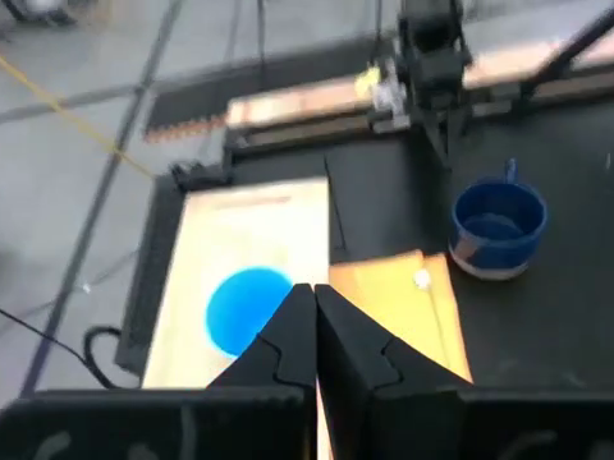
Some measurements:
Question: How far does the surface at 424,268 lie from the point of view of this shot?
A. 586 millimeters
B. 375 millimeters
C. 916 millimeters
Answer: A

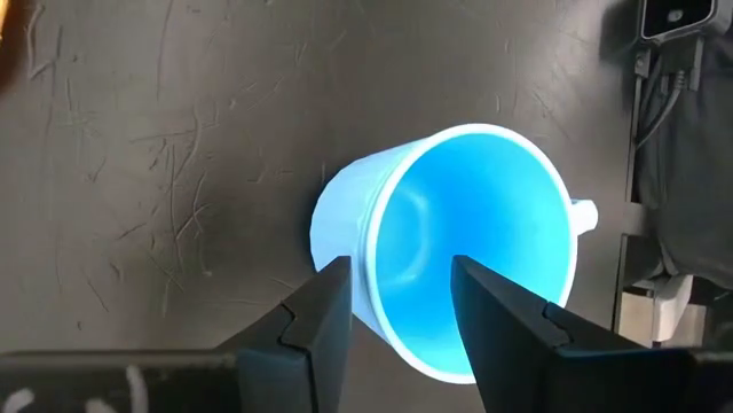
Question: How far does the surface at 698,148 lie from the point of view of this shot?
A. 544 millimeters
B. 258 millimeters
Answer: A

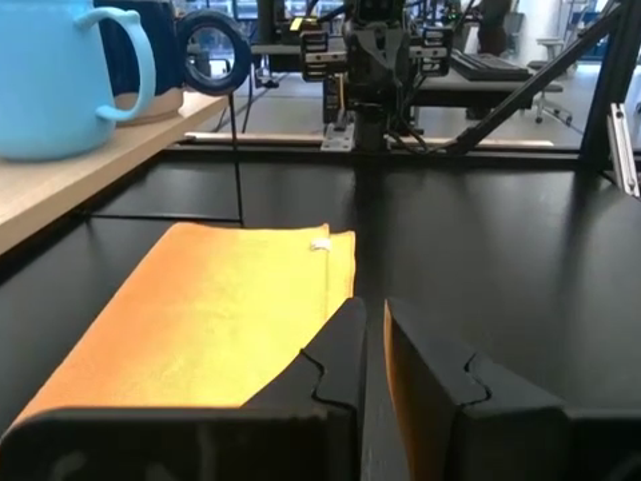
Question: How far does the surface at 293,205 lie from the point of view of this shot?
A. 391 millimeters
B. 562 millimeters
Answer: B

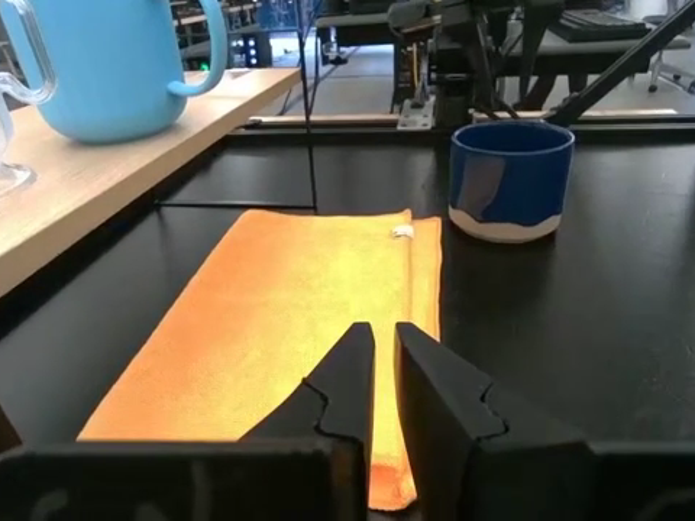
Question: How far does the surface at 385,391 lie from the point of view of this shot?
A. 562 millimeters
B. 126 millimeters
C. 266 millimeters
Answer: C

